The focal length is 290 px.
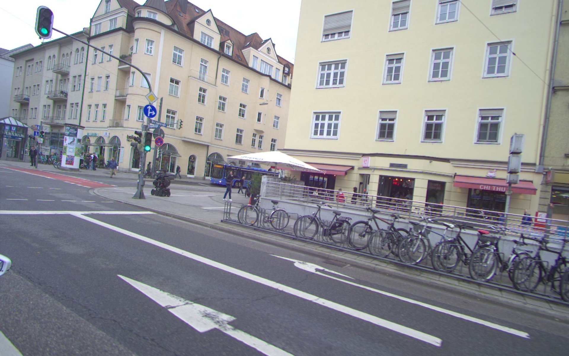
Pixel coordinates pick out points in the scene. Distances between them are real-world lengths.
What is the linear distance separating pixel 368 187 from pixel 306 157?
5451mm

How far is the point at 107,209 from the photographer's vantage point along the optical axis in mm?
9775

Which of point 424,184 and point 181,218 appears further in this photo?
point 424,184

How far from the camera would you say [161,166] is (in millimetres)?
36573

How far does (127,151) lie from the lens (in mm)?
34274

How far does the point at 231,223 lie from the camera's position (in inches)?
378

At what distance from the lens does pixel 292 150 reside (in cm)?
2275

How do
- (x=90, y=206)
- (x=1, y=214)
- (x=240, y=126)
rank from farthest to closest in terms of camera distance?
(x=240, y=126)
(x=90, y=206)
(x=1, y=214)

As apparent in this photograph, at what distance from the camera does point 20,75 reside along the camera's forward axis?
55.5 m

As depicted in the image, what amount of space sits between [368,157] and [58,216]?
16.5m

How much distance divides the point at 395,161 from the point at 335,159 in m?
4.40

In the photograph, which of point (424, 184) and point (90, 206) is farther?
point (424, 184)

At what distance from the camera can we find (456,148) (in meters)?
17.3

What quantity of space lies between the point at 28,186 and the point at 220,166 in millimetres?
25061

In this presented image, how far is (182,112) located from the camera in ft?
124

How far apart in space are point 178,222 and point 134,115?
3029 centimetres

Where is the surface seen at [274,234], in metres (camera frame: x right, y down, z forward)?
(-0.32, 1.38, 8.71)

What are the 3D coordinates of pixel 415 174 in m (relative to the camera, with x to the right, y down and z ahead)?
(7.71, -0.67, 17.45)

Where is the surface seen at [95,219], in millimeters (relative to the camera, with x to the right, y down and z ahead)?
(-5062, 862, 7766)

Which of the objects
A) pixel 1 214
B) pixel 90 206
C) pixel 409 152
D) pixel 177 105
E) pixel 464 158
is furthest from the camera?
pixel 177 105

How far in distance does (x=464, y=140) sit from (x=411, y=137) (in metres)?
2.95

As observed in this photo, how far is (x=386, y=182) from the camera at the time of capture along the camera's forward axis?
21675 mm

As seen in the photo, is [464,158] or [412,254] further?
[464,158]
